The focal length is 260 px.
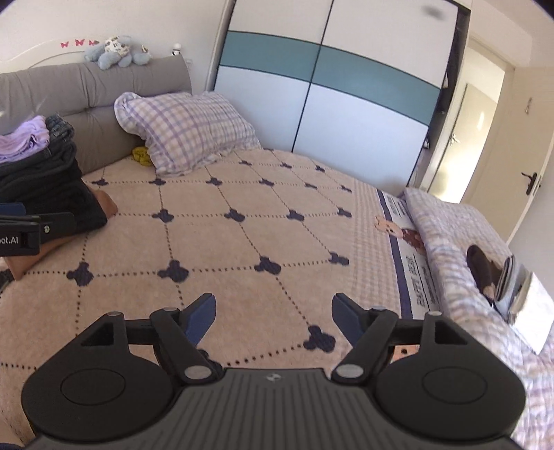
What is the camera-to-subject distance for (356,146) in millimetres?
1656

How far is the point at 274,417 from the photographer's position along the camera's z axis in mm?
42

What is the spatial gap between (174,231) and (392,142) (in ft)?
5.140

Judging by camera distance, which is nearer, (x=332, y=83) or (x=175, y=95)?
(x=175, y=95)

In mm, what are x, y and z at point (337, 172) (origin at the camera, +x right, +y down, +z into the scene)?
(347, -342, 1342)

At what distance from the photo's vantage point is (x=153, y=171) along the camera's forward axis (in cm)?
87.6

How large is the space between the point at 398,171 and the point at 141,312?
5.841ft

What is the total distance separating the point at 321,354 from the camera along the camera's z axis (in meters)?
0.417

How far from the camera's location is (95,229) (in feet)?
1.710

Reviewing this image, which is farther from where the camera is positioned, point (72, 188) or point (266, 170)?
point (266, 170)

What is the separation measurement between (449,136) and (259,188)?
10.991 feet

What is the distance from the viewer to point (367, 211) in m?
0.983

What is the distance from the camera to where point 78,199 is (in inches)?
16.97

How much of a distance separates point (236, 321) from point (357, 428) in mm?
426

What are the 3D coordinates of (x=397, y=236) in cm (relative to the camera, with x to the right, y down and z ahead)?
(45.8, 0.5, 87.3)

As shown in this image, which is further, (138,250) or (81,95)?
(81,95)

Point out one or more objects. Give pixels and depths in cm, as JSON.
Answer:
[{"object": "bedspread", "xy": [242, 242], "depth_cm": 64.1}]

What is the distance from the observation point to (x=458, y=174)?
2.758 meters
